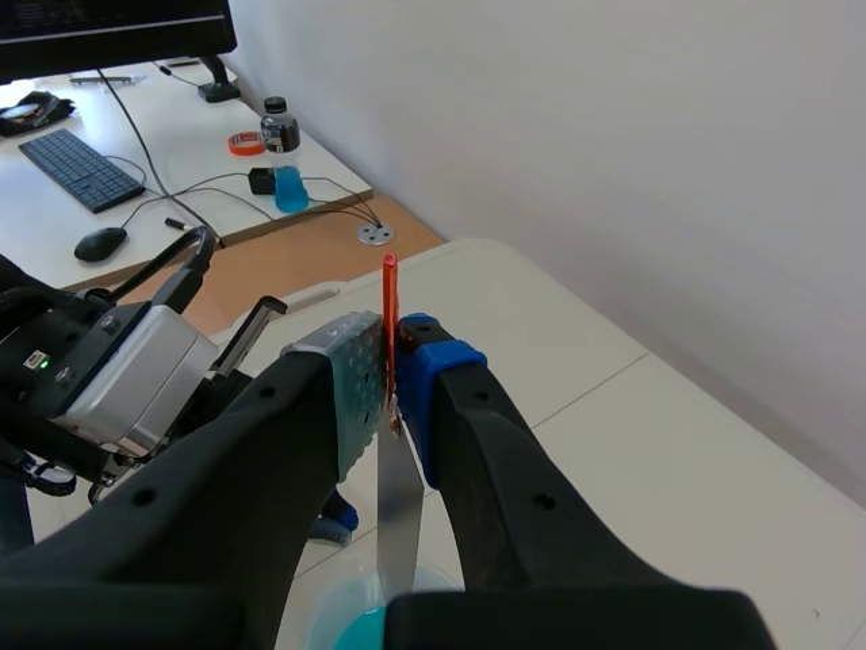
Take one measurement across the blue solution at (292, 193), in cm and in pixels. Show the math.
Physical size ≈ 9.0 cm
Edge pixels: (292, 167), (292, 211)
Size in the image = 211 − 167 = 44 px
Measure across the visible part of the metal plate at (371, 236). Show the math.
Physical size ≈ 7.3 cm
Edge pixels: (357, 237), (394, 232)
Size in the image = √((394 − 357)² + (237 − 232)²) = 37 px
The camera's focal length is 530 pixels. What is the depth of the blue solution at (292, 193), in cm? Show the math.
Depth = focal length × physical size ÷ size in the image = 530 × 9.0 ÷ 44 = 108.4 cm
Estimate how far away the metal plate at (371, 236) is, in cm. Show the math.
Depth = focal length × physical size ÷ size in the image = 530 × 7.3 ÷ 37 = 104.6 cm
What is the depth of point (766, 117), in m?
0.511
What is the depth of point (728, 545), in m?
0.415
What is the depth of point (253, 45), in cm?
143.9
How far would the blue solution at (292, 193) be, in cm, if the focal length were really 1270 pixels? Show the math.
Depth = focal length × physical size ÷ size in the image = 1270 × 9.0 ÷ 44 = 259.8 cm
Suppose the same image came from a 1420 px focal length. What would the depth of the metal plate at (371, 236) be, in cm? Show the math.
Depth = focal length × physical size ÷ size in the image = 1420 × 7.3 ÷ 37 = 280.2 cm
